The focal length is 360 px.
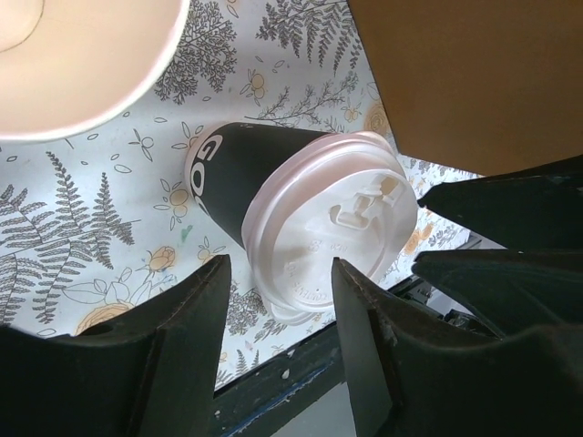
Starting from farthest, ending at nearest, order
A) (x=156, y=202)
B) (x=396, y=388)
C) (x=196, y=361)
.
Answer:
1. (x=156, y=202)
2. (x=196, y=361)
3. (x=396, y=388)

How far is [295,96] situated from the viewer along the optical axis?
26.9 cm

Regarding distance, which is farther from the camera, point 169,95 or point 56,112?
point 169,95

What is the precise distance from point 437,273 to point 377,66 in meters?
0.23

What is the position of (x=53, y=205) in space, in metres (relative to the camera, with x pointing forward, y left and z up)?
(0.186, 0.121, 0.009)

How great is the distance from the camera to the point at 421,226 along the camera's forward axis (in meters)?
0.51

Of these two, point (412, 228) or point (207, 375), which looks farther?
point (412, 228)

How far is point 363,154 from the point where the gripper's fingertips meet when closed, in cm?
5.8

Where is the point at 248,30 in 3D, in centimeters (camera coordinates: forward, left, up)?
(22.4, 2.3, 12.1)

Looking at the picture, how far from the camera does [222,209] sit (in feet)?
0.61

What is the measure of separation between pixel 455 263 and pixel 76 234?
193 millimetres

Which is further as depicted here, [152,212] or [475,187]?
[152,212]

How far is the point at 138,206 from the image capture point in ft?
0.71

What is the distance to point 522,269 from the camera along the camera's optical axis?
13.0cm

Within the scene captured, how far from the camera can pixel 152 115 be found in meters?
0.20

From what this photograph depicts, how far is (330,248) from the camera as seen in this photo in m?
0.16

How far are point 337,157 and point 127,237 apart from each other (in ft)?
0.47

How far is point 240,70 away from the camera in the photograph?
230 millimetres

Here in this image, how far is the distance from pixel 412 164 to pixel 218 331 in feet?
1.21

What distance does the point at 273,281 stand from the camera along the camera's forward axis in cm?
15.3

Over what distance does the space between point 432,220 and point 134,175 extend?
44.6 centimetres

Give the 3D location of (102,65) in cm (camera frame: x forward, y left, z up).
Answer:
(10.2, 5.2, 4.5)

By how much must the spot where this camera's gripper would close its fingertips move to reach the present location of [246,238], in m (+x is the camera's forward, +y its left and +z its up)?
(0.005, 0.015, 0.011)

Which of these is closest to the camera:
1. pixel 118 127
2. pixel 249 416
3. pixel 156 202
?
pixel 118 127

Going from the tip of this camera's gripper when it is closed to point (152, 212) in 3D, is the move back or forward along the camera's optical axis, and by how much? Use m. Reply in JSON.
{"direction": "forward", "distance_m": 0.076}

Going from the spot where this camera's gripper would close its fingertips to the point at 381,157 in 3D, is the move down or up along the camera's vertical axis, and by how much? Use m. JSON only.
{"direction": "up", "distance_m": 0.046}

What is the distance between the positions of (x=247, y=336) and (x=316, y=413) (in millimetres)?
248
